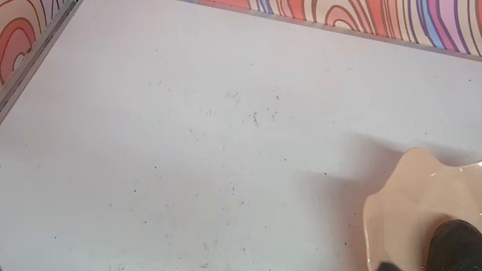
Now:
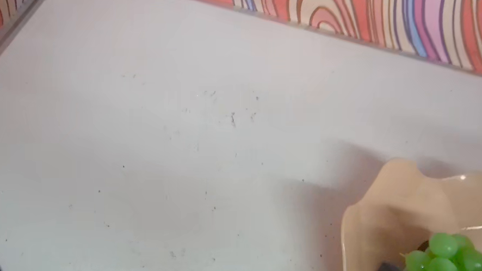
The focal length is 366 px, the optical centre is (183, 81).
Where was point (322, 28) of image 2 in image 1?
[338, 26]
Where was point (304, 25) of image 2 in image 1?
[320, 24]
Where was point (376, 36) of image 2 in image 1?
[392, 31]
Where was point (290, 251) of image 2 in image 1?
[315, 240]
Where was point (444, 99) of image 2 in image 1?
[463, 90]
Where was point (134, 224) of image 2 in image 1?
[168, 220]
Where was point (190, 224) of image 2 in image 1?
[220, 218]
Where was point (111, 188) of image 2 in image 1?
[145, 188]
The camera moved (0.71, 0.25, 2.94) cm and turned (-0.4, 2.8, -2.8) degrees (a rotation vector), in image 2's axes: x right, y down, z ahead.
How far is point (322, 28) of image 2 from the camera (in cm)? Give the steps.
In image 1: (338, 26)
Lens distortion: small
With the camera's turn undone = (338, 26) rotated by (0.4, -2.8, 2.8) degrees = (320, 32)
Shift in y = 32 - 28 = 4 px, too small to triangulate
Depth by eye ≈ 62.7 cm
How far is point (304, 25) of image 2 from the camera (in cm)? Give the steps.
In image 1: (320, 24)
Lens distortion: small
With the camera's turn undone = (320, 24) rotated by (0.4, -2.8, 2.8) degrees = (303, 29)
Shift in y = 29 - 25 = 4 px, too small to triangulate
Depth by eye ≈ 62.1 cm
